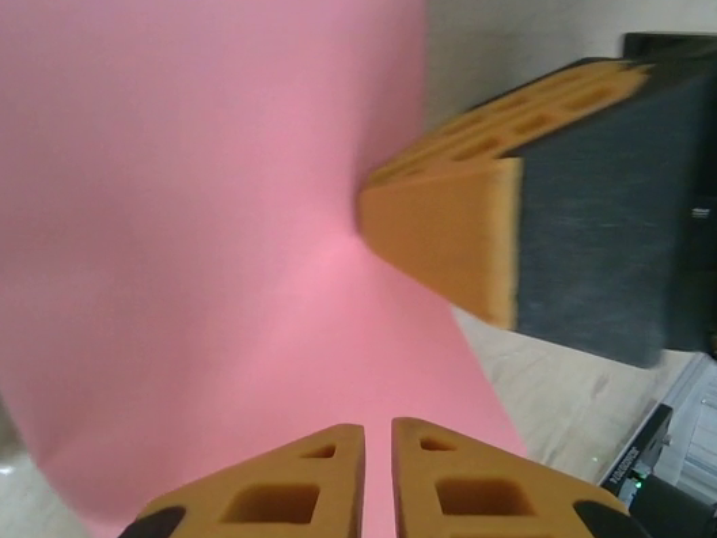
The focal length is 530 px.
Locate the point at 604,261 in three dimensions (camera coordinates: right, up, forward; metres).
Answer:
(0.048, 0.001, 0.101)

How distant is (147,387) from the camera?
101 mm

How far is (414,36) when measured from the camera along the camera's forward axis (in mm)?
118

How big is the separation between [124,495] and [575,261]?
0.325 ft

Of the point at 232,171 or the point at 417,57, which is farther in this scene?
the point at 417,57

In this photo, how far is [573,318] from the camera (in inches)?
4.20

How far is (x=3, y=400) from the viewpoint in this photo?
8.3cm

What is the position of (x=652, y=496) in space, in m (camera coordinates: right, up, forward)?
(0.228, -0.176, 0.408)

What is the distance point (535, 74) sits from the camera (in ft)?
0.521

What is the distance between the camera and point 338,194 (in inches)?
4.66

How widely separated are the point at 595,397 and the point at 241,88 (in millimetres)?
300

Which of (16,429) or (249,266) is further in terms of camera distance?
(249,266)

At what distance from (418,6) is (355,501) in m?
0.102

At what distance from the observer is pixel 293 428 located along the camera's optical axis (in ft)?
0.440

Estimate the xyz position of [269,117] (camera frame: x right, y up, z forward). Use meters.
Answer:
(-0.017, 0.029, 0.100)

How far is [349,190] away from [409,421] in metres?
0.054

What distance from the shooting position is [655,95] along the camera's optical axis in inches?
3.48

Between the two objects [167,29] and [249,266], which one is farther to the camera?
[249,266]

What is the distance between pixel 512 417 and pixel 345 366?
0.125 meters

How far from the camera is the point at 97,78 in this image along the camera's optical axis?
0.077 metres

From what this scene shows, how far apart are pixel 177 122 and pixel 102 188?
1.6 cm
